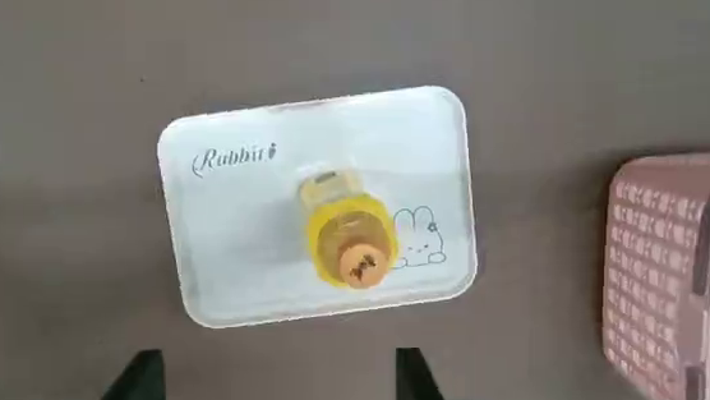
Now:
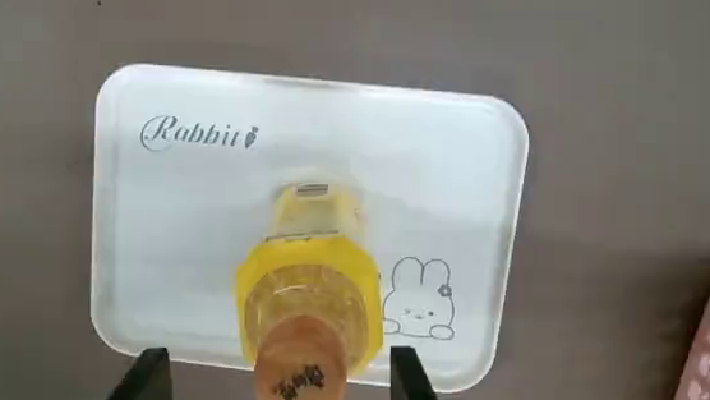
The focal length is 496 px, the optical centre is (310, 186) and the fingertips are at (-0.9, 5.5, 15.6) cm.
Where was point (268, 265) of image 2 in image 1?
[325, 218]
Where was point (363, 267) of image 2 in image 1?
[381, 210]
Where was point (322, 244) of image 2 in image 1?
[353, 200]
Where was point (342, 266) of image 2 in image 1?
[370, 209]
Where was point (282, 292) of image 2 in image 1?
[340, 228]
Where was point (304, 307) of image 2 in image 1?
[355, 232]
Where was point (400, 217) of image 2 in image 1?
[388, 184]
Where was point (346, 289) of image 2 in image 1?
[376, 221]
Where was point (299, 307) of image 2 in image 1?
[352, 233]
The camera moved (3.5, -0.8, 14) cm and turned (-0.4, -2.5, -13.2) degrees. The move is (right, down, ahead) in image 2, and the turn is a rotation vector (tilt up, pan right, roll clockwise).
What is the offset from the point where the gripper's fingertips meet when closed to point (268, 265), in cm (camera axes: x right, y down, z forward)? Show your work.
Match in image 1: (325, 218)
Lens distortion: small
Corrected for the turn = (325, 218) rotated by (0.4, 2.5, 13.2) degrees = (339, 220)
Parallax in x = 339 - 268 = 71 px
Pixels from centre = 339 - 310 = 29 px
Depth = (focal length * move right - pixels from centre * move ahead) / parallax = (496 * 3.5 - 29 * 14) / 71 = (1736 - 406) / 71 = 1330 / 71 = 18.7 cm
Right of the camera = (x - centre x) * depth / focal length = (268 - 310) * 18.7 / 496 = -1.6 cm
Down from the camera = (y - centre y) * depth / focal length = (265 - 186) * 18.7 / 496 = 3.0 cm
Offset = (right, down, depth) - fingertips = (-1.6, 3.0, 18.7) - (-0.9, 5.5, 15.6) = (-0.7, -2.5, 3.1) cm
Between the fingers? no
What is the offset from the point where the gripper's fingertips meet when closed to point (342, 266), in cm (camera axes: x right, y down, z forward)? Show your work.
Match in image 1: (370, 209)
Lens distortion: small
Corrected for the turn = (370, 209) rotated by (0.4, 2.5, 13.2) degrees = (385, 221)
Parallax in y = 221 - 266 = -45 px
Pixels from centre = 221 - 186 = 35 px
Depth = (focal length * move down - pixels from centre * move ahead) / parallax = (496 * (-0.8) - 35 * 14) / (-45) = (-396.8 - 490) / (-45) = -886.8 / (-45) = 19.7 cm
Right of the camera = (x - centre x) * depth / focal length = (342 - 310) * 19.7 / 496 = 1.3 cm
Down from the camera = (y - centre y) * depth / focal length = (266 - 186) * 19.7 / 496 = 3.2 cm
Offset = (right, down, depth) - fingertips = (1.3, 3.2, 19.7) - (-0.9, 5.5, 15.6) = (2.2, -2.3, 4.1) cm
Between the fingers? no
